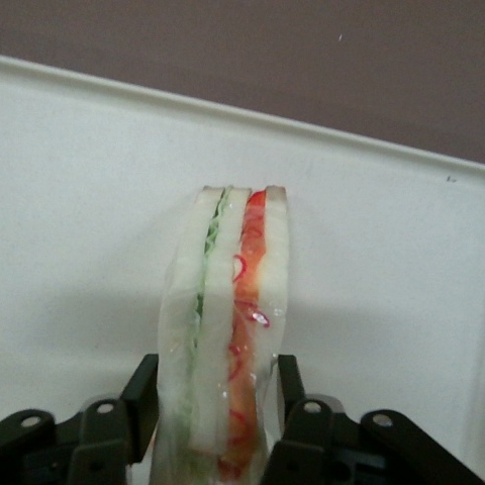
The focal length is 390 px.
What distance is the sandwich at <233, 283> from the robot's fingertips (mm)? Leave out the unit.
43

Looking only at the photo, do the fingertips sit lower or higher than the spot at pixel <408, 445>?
higher

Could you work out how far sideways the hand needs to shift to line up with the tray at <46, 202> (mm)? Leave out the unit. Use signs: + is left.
+94

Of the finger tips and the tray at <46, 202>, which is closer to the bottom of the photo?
the finger tips

